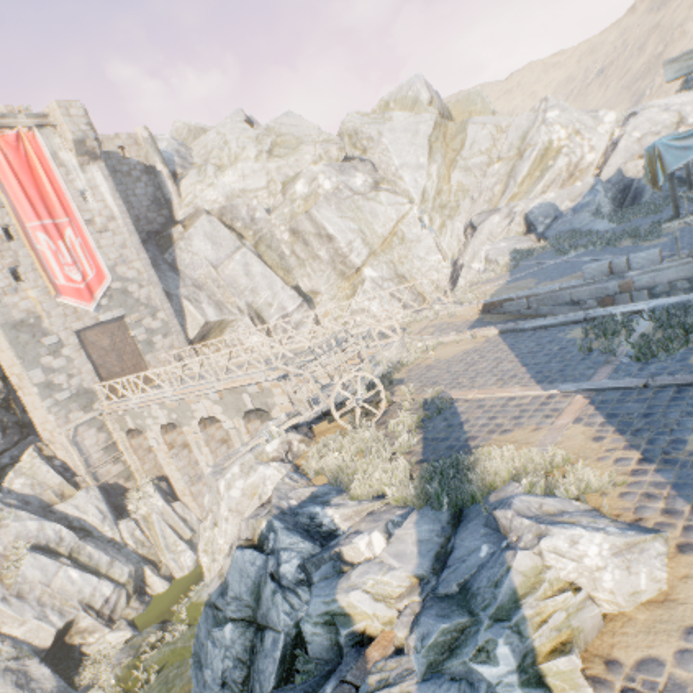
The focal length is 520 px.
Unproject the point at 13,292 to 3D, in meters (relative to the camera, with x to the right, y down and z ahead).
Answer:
(-15.32, -2.31, 25.46)

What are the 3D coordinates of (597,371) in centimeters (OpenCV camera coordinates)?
(452, 48, 922)

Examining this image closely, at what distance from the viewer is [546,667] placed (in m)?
3.58

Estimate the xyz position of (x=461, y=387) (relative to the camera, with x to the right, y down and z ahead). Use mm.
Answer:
(2465, 919, 11010)

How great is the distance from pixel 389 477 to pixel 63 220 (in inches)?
1038

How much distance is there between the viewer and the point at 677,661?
11.5 ft

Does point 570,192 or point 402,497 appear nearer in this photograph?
point 402,497

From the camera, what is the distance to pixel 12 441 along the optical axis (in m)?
25.1

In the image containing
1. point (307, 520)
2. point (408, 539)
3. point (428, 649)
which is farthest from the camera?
point (307, 520)

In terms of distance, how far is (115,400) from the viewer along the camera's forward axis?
2620 centimetres

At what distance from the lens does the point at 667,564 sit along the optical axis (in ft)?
14.5

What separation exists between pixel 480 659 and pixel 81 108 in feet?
109

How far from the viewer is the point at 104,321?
2880 centimetres

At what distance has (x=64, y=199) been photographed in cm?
2833

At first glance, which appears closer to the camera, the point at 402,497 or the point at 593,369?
the point at 402,497

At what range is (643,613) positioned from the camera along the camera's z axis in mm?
4014

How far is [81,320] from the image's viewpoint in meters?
27.6

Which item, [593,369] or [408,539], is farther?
[593,369]

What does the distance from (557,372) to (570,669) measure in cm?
700

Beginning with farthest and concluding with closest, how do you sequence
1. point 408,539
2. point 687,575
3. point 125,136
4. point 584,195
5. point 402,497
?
point 125,136 → point 584,195 → point 402,497 → point 408,539 → point 687,575

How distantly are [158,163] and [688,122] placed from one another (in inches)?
1254

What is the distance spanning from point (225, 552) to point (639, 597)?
674cm

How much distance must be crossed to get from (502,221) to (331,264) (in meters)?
11.4
